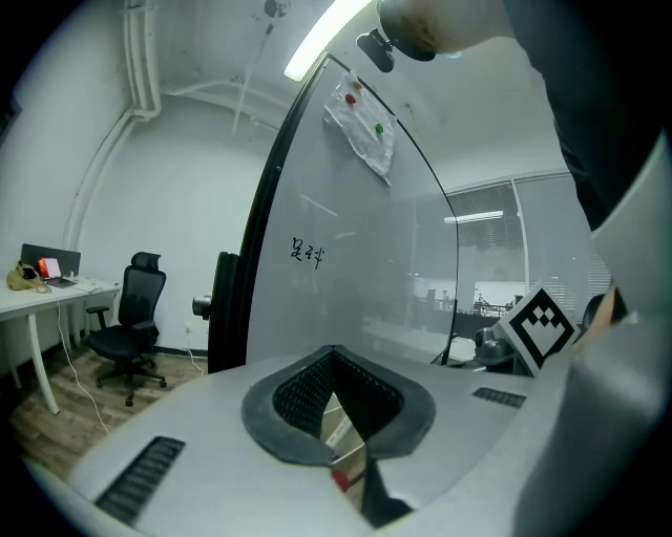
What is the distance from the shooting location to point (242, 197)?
5.816 feet

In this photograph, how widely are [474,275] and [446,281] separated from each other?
110.7 centimetres

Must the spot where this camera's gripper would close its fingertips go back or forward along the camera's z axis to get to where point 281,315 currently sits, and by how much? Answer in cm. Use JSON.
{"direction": "forward", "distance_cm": 6.5}

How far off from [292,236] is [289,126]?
160mm

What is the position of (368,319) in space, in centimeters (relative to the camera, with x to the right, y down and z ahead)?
(6.0, 9.4, 28.1)

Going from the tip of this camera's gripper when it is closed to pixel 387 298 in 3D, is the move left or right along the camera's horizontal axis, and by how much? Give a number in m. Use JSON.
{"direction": "right", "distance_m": 0.104}

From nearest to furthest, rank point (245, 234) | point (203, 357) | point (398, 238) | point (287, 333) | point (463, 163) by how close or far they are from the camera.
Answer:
point (245, 234) → point (287, 333) → point (398, 238) → point (203, 357) → point (463, 163)

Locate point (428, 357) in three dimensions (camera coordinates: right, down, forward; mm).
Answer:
(407, 387, 579)

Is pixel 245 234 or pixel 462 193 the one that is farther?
pixel 462 193

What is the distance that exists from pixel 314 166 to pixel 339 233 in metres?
0.105

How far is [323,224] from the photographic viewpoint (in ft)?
0.703

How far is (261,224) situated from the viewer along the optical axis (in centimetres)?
15.8

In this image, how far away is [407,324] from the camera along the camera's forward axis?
399 millimetres

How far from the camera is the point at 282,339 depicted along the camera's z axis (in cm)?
17.5

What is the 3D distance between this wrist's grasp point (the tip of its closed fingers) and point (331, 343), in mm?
128

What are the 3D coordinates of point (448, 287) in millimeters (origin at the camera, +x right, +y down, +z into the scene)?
(618, 106, 753)

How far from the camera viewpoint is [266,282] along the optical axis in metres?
0.164

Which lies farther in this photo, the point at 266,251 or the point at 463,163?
the point at 463,163

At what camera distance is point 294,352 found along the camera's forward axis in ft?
0.603

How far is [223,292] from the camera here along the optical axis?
0.418 feet

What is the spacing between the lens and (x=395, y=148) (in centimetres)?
36.4

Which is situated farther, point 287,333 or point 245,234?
point 287,333

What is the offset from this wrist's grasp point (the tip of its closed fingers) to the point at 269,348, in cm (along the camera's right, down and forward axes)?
(-8.4, 3.9, 5.3)

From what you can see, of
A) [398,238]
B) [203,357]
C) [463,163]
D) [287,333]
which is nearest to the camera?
[287,333]

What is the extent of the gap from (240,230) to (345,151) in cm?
196.5

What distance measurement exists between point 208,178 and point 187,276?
1.213 metres

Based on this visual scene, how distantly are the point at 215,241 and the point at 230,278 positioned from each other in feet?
6.515
